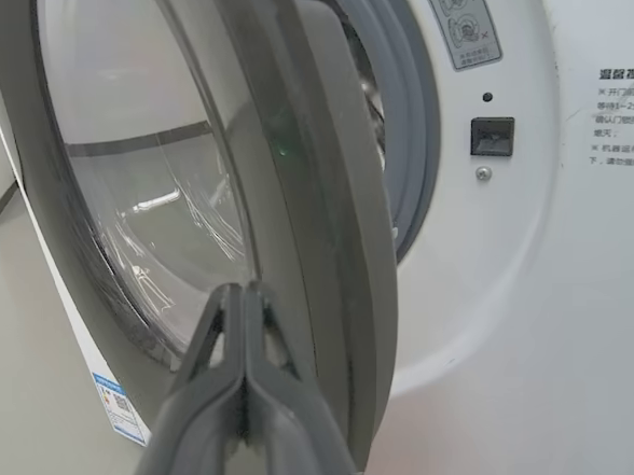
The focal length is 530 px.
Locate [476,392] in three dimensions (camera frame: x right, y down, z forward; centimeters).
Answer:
(10.6, 10.5, 38.9)

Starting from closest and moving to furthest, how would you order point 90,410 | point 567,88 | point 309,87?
point 309,87
point 567,88
point 90,410

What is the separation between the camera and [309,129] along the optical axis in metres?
0.141

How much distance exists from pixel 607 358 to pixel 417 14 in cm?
22.2

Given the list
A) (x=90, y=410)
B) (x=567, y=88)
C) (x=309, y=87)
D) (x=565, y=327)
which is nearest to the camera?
(x=309, y=87)

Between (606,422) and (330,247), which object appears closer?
(330,247)

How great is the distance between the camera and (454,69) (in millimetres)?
313

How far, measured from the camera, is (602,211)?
295 mm

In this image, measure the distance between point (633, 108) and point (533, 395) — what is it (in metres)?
0.190

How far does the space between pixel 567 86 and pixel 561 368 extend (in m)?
0.171

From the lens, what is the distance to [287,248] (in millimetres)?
160

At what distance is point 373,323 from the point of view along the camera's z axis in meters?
0.168

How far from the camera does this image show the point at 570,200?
30.0 centimetres

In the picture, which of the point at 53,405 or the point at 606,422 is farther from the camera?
the point at 53,405

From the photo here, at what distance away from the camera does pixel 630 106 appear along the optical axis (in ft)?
0.875

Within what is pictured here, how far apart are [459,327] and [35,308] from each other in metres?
0.937

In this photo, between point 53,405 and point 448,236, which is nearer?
point 448,236

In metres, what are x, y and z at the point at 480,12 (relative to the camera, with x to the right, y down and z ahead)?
(0.085, -0.119, 0.292)

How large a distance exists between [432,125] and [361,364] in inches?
7.97

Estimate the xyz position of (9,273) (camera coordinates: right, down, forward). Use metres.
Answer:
(-0.719, 0.087, 1.152)

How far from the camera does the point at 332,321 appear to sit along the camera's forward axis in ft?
0.539

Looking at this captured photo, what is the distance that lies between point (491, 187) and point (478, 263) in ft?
0.174

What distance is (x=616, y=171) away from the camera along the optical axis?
0.283m
